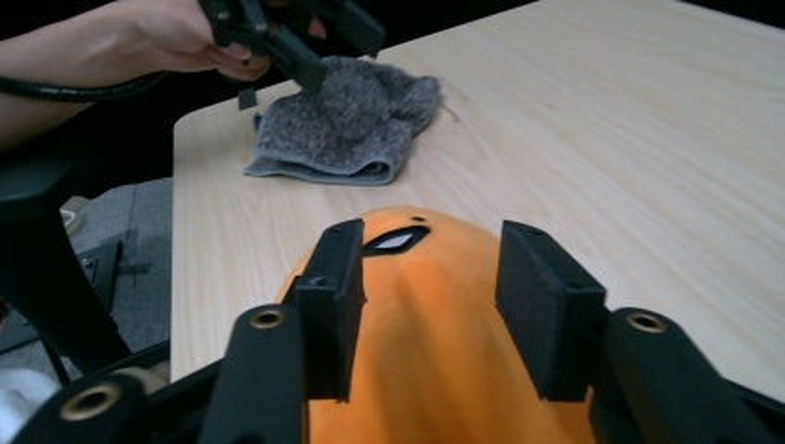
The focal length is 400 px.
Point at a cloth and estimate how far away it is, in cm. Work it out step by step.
Location: (336, 134)
Opposite edges: (266, 112), (420, 129)
Size in pixels = √((420 − 266)² + (129 − 112)²) = 155 px
Physical size ≈ 13.3 cm
Distance from the camera = focal length × physical size / size in pixels = 400 × 13.3 / 155 = 34.3 cm
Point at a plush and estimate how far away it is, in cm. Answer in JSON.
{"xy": [443, 389], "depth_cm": 10.9}
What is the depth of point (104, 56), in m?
0.323
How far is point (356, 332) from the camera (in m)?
0.087
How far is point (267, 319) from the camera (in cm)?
6.9
